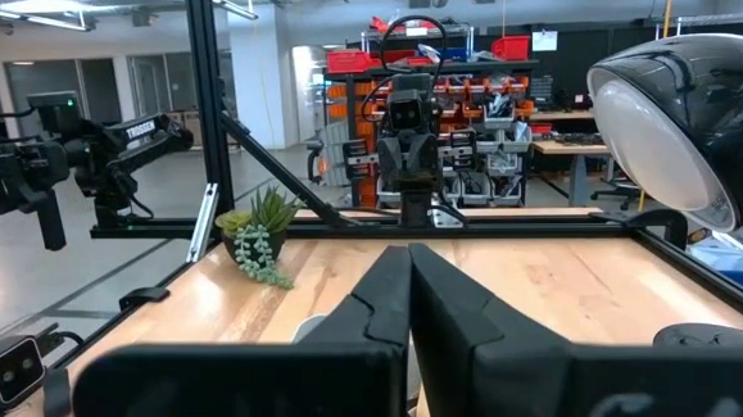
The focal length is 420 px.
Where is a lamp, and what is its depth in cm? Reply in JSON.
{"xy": [680, 91], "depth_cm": 22.6}
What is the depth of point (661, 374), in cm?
3.4
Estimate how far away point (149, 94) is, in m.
5.056
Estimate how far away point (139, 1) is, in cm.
480.8
